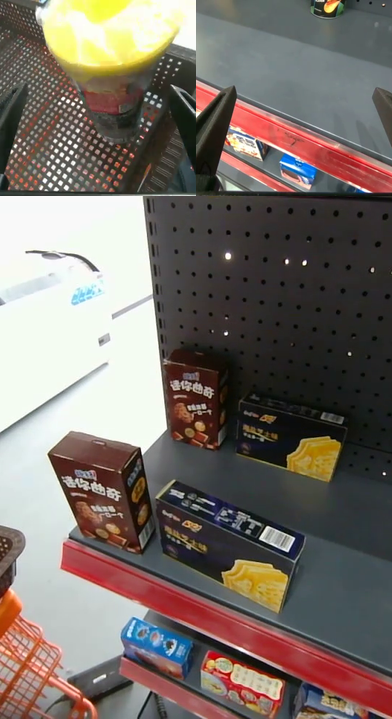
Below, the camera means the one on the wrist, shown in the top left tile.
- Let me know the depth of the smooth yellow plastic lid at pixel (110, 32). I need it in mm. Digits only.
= 77
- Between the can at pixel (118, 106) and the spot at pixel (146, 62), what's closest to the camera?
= spot at pixel (146, 62)
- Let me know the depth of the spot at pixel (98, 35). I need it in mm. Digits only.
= 78
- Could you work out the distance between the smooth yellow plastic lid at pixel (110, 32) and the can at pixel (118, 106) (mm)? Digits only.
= 48
